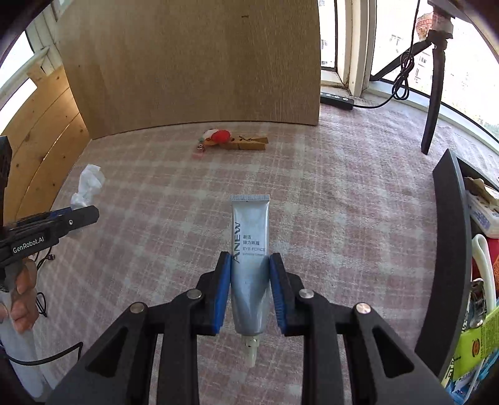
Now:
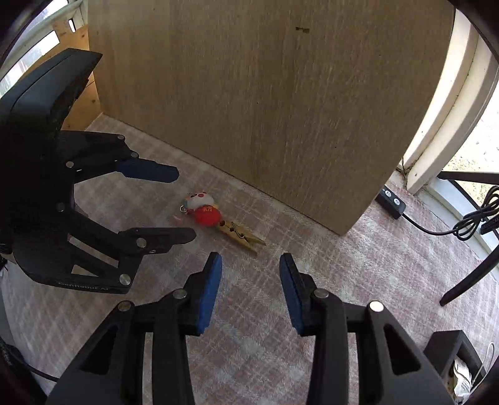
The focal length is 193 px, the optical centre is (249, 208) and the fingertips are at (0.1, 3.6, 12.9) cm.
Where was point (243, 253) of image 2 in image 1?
[254, 153]
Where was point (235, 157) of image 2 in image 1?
[226, 106]
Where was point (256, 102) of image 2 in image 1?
[231, 61]
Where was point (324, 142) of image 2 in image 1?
[277, 67]
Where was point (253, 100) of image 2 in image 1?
[229, 61]
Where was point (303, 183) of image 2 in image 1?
[275, 98]
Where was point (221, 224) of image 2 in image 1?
[232, 140]
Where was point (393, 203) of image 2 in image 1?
[343, 100]
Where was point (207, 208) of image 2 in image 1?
[219, 132]
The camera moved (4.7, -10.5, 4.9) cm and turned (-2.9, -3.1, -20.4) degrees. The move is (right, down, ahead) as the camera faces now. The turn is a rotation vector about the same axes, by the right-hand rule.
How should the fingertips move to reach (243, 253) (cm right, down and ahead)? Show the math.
In image 1: (254, 153)
Lens distortion: small
With the camera's turn undone = (254, 153) rotated by (2.9, 3.1, 20.4) degrees = (285, 149)
Parallax in y = 149 - 253 = -104 px
Pixels from centre = 149 - 208 = -59 px
Depth = (focal length * move down - pixels from centre * move ahead) / parallax = (193 * (-10.5) - (-59) * 4.9) / (-104) = (-2026.5 - (-289.1)) / (-104) = -1737.4 / (-104) = 16.7 cm
Right of the camera = (x - centre x) * depth / focal length = (243 - 249) * 16.7 / 193 = -0.5 cm
Down from the camera = (y - centre y) * depth / focal length = (253 - 208) * 16.7 / 193 = 3.9 cm
Offset = (right, down, depth) - fingertips = (-0.5, 3.9, 16.7) - (0.1, 3.6, 12.9) = (-0.6, 0.3, 3.8) cm
If I closed now, would that point be between the fingertips? no
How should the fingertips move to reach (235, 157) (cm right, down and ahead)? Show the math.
In image 1: (226, 106)
Lens distortion: too large to triangulate
Estimated depth ≈ 17.8 cm
Right of the camera = (x - centre x) * depth / focal length = (235 - 249) * 17.8 / 193 = -1.3 cm
Down from the camera = (y - centre y) * depth / focal length = (157 - 208) * 17.8 / 193 = -4.7 cm
Offset = (right, down, depth) - fingertips = (-1.3, -4.7, 17.8) - (0.1, 3.6, 12.9) = (-1.4, -8.3, 4.9) cm
If I closed now, would that point be between the fingertips? no
